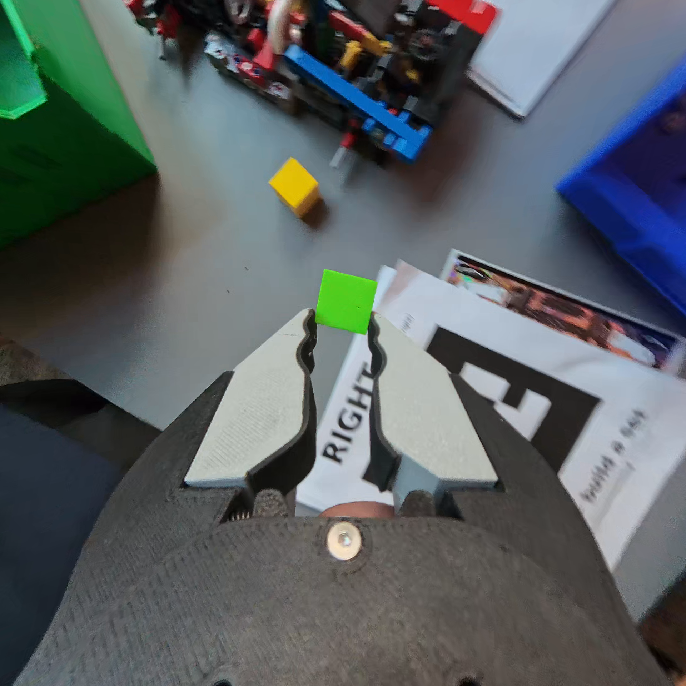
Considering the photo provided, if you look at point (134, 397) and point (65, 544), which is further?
point (134, 397)

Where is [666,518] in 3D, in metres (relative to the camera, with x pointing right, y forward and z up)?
(0.275, 0.244, -0.149)

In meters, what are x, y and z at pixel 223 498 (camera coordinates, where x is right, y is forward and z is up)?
(-0.025, 0.060, -0.032)

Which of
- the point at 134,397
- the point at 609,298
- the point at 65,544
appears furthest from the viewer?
the point at 134,397

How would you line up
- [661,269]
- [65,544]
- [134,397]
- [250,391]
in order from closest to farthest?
[250,391]
[65,544]
[661,269]
[134,397]

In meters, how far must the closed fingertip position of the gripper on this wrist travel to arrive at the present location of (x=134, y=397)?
0.221

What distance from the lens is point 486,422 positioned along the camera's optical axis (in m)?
0.078

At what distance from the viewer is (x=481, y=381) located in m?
0.241

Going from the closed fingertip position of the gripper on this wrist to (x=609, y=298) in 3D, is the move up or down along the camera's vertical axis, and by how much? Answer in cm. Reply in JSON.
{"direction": "up", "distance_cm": 2.1}

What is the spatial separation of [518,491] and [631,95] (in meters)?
0.318

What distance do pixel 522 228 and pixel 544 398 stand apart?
14.0 cm

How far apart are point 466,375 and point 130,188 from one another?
32.0 cm

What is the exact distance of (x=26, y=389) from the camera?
29.6 cm

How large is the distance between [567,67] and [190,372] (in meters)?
0.382

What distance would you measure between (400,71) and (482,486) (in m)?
0.223

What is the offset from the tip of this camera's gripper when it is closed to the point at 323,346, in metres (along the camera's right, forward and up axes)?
(-0.016, 0.092, -0.017)

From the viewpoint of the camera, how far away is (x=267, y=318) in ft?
0.804

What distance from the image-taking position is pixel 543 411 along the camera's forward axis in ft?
0.790

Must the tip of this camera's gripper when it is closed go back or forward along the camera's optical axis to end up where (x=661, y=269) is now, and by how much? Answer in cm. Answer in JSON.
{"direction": "forward", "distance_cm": 3.6}

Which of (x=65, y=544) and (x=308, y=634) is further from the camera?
(x=65, y=544)

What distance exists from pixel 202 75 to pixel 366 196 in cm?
16.1

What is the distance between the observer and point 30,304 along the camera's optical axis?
251 millimetres

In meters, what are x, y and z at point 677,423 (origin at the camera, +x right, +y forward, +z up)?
(0.274, 0.236, -0.066)

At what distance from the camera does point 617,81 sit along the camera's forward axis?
21.4 centimetres

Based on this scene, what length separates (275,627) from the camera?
41 mm

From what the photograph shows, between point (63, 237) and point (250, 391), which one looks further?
point (63, 237)

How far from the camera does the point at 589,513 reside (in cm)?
24.7
